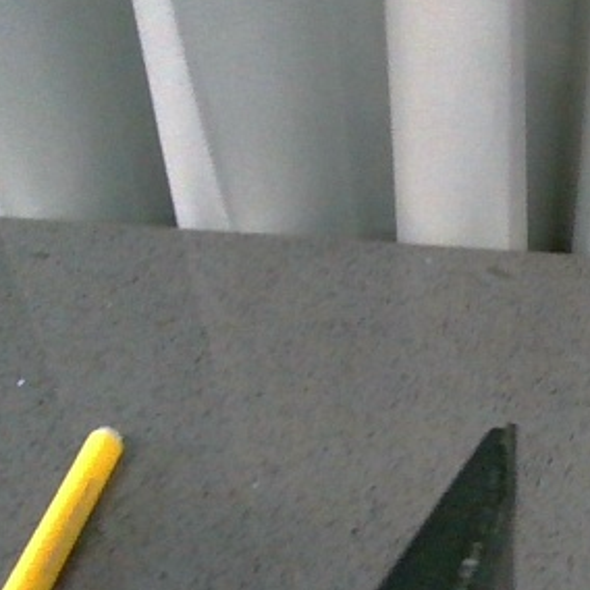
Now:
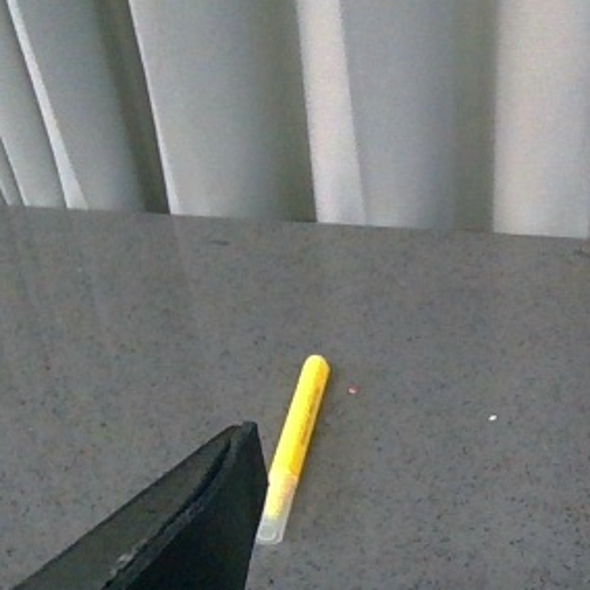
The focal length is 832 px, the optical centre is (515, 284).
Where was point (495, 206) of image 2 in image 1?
[397, 207]
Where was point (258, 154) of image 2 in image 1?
[96, 143]
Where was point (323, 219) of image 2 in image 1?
[180, 221]
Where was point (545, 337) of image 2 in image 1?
[429, 395]
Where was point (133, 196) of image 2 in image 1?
out of view
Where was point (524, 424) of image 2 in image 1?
[374, 534]
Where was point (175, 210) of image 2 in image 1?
out of view
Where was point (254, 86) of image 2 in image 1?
[80, 56]
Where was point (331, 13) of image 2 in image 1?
out of view
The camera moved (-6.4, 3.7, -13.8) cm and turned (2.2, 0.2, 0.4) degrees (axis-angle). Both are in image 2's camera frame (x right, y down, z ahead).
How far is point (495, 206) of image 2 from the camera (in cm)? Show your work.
Same point in image 1: (397, 207)
Lens distortion: small
Corrected for the turn = (397, 207) rotated by (-2.2, -0.2, -0.4) degrees = (394, 240)
Disparity in x = 394 - 495 = -101 px
Pixels from centre = 394 - 515 = -121 px
Depth = (focal length · move right - pixels from centre · move ahead) / disparity = (832 · (-6.4) - (-121) · (-13.8)) / (-101) = (-5324.8 - 1669.8) / (-101) = -6994.6 / (-101) = 69.3 cm
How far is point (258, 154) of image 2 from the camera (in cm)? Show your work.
Same point in image 1: (96, 143)
Lens distortion: small
Corrected for the turn = (96, 143) rotated by (-2.2, -0.2, -0.4) degrees = (94, 178)
Disparity in x = 94 - 258 = -164 px
Pixels from centre = 94 - 515 = -421 px
Depth = (focal length · move right - pixels from centre · move ahead) / disparity = (832 · (-6.4) - (-421) · (-13.8)) / (-164) = (-5324.8 - 5809.8) / (-164) = -11134.6 / (-164) = 67.9 cm
